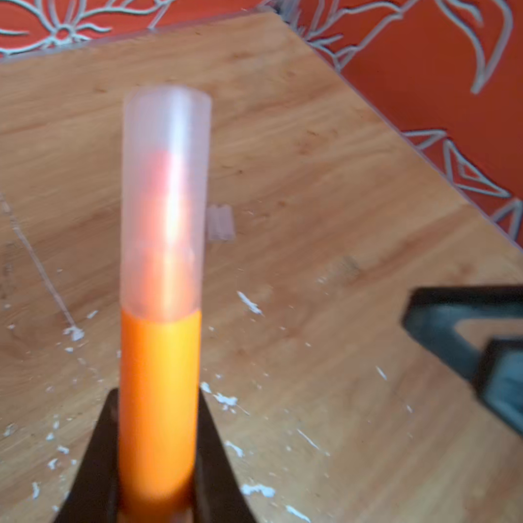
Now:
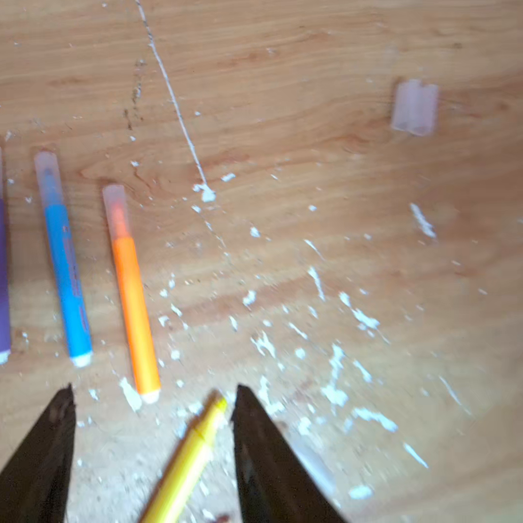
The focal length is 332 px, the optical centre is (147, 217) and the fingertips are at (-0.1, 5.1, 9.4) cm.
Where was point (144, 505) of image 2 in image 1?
out of view
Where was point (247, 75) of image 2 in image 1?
[95, 231]
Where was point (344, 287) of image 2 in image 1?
[203, 377]
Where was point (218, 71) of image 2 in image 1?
[71, 233]
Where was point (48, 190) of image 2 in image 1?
out of view
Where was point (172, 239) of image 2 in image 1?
[51, 383]
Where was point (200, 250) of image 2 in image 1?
[77, 385]
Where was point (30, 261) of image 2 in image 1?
out of view
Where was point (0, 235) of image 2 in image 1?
out of view
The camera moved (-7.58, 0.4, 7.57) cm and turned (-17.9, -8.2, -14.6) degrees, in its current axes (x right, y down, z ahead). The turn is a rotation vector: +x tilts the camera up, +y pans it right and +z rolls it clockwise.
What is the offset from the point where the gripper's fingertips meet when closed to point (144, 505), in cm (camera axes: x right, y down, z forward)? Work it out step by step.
Same point in image 1: out of view, so can't triangulate
Depth by eye ≈ 20.9 cm
Right of the camera ≈ -0.2 cm
Down from the camera ≈ 17.0 cm
From the fingertips = (right, down, depth) - fingertips = (-0.2, 17.0, 20.9) - (-0.1, 5.1, 9.4) = (-0.1, 11.9, 11.5) cm
Would the fingertips close on that exact spot? no
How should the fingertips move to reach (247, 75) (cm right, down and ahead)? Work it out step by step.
Same point in image 1: (95, 231)
Lens distortion: small
With the camera's turn undone = (95, 231) rotated by (17.9, 8.2, 14.6) degrees = (153, 118)
Parallax in x = 153 - 247 = -94 px
Pixels from centre = 153 - 147 = 6 px
Depth = (focal length * move right - pixels from centre * move ahead) / parallax = (332 * (-7.58) - 6 * 7.57) / (-94) = (-2516.56 - 45.42) / (-94) = -2561.98 / (-94) = 27.3 cm
Right of the camera ≈ 8.2 cm
Down from the camera ≈ -10.8 cm
From the fingertips = (right, down, depth) - fingertips = (8.2, -10.8, 27.3) - (-0.1, 5.1, 9.4) = (8.3, -15.9, 17.9) cm
Would the fingertips close on that exact spot? no
